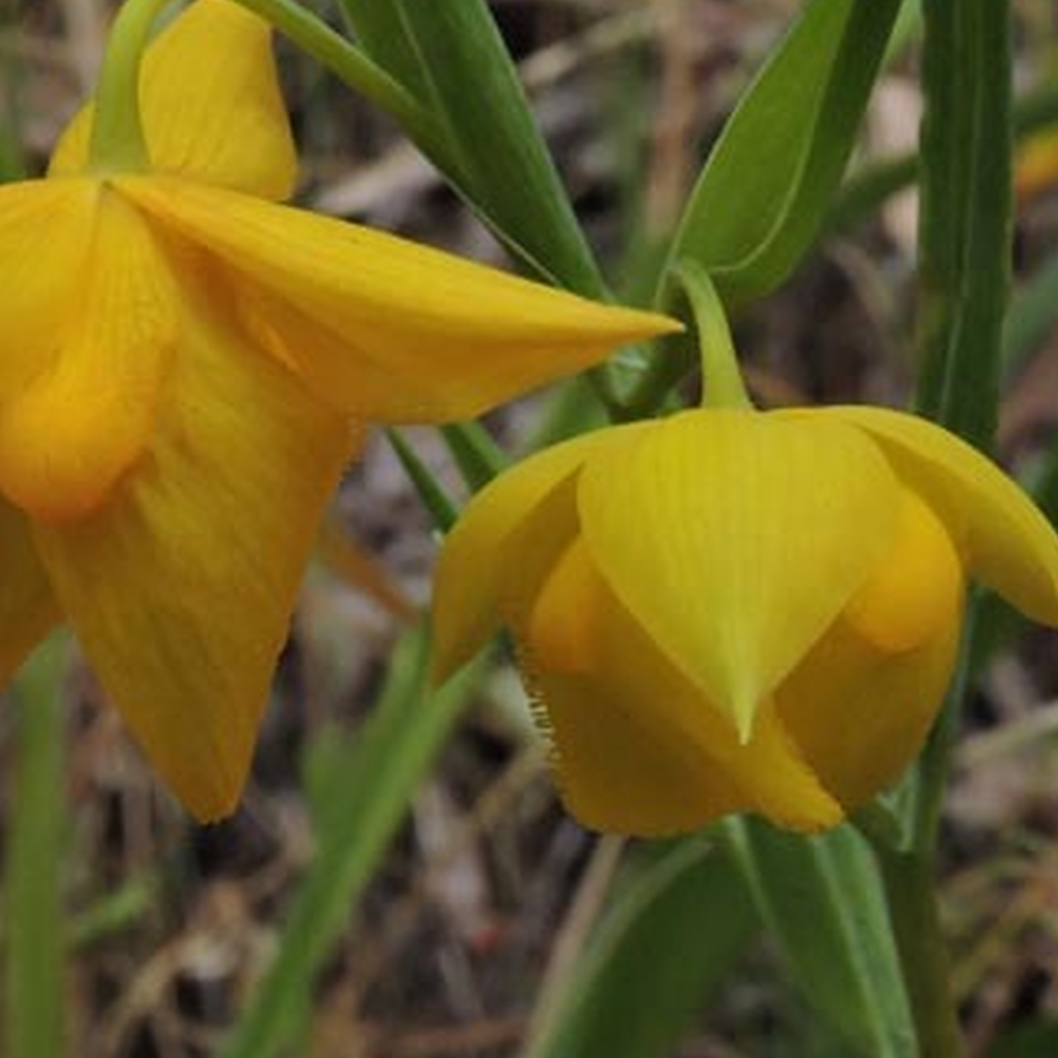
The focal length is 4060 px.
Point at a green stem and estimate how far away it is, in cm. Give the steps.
Position in the image: (258, 4)
Edges: (103, 67), (364, 51)
Span in pixels = √((364 − 103)² + (67 − 51)²) = 261 px
Actual span ≈ 1.1 cm
Depth = focal length × actual span ÷ span in pixels = 4060 × 1.1 ÷ 261 = 17.1 cm
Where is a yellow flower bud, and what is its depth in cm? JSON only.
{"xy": [746, 604], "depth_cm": 16.3}
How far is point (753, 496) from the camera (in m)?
0.17
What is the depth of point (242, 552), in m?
0.17
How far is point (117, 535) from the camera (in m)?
0.17
